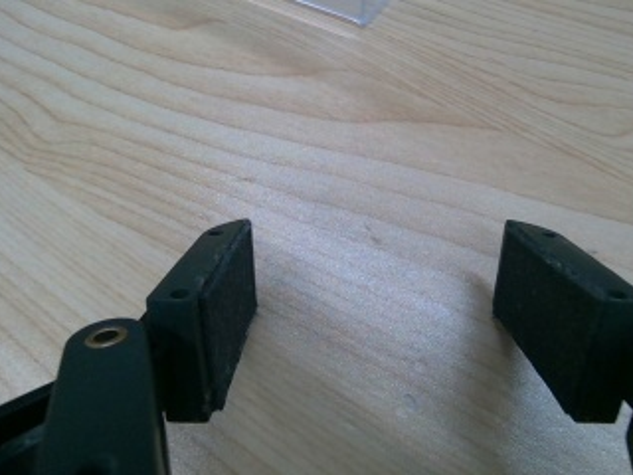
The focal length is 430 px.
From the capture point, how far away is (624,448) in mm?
86

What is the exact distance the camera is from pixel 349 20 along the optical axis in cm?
16.0

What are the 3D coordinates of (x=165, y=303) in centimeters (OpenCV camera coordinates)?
(-2.2, 1.0, 6.4)

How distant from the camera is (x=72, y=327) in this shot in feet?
0.35

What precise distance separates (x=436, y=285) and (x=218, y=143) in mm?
78

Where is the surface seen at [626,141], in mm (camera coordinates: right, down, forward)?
(97, -30, 127)

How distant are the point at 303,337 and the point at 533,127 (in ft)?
0.32

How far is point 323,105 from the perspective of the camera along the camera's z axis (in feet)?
0.46

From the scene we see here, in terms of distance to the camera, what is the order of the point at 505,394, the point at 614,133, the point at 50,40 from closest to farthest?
1. the point at 505,394
2. the point at 614,133
3. the point at 50,40

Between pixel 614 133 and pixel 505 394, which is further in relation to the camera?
pixel 614 133

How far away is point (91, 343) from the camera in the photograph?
0.06 m

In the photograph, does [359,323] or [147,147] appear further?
[147,147]

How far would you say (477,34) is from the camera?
154mm

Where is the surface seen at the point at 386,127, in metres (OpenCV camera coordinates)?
(0.022, -0.035, 0.133)

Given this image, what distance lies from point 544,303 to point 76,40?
0.17 metres

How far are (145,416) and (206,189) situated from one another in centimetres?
8.3

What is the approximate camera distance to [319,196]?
12.2 centimetres

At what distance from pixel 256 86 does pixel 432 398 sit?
0.362 ft

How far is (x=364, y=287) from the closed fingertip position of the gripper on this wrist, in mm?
10

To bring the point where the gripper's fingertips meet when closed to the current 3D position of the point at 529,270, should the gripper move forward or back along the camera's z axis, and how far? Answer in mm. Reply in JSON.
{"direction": "back", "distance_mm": 31}

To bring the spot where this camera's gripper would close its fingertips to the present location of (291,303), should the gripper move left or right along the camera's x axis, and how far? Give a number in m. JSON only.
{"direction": "left", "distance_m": 0.020}

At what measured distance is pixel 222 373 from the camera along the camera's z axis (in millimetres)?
72

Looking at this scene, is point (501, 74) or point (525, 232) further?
point (501, 74)

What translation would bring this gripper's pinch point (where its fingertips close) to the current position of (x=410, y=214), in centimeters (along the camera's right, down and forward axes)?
(1.2, -1.0, 0.8)

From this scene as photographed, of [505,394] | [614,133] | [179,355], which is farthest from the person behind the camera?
[614,133]

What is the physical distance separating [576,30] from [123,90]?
16.4 centimetres

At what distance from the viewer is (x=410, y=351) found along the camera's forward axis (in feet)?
0.33
